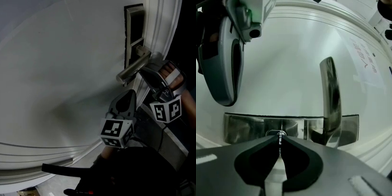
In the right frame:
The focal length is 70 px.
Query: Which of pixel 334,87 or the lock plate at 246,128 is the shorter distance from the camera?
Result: Pixel 334,87.
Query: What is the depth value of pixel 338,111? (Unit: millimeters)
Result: 84mm.
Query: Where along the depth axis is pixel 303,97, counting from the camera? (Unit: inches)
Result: 6.3in.
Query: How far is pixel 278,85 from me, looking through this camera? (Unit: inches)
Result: 6.3in.
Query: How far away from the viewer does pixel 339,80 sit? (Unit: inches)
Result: 7.1in.
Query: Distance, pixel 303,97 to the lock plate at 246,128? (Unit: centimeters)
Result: 14.2cm.
